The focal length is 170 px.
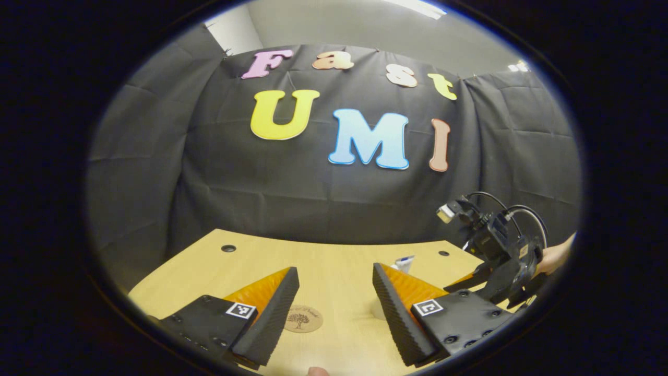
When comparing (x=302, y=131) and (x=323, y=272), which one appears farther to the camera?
(x=302, y=131)

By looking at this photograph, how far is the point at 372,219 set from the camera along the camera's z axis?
905 mm

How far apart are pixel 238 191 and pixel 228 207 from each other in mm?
117

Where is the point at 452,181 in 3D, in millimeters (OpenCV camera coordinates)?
(795, -76, 950)

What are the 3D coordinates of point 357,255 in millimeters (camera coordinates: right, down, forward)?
(89, 314, 677)

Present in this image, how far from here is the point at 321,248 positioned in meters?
0.71

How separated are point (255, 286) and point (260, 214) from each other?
773 mm

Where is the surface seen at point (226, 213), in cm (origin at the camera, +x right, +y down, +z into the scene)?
(-59.3, 13.5, 75.3)

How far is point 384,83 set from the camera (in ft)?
2.82

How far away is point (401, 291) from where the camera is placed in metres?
0.09

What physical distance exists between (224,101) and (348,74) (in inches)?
32.47

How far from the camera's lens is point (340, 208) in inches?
34.19

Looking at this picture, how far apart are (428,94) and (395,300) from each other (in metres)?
1.35

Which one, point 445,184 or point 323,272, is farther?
point 445,184

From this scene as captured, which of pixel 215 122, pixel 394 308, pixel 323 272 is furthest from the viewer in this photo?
pixel 215 122

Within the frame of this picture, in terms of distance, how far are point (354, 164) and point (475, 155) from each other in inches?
38.76

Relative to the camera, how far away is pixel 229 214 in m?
0.76

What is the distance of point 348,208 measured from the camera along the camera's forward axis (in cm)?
87.8

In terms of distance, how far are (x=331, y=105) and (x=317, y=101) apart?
8.4 cm

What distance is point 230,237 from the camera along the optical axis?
0.65 m

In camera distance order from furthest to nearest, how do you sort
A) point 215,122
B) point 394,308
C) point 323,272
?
point 215,122
point 323,272
point 394,308

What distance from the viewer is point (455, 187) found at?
3.116 feet

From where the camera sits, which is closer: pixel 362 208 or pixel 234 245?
pixel 234 245
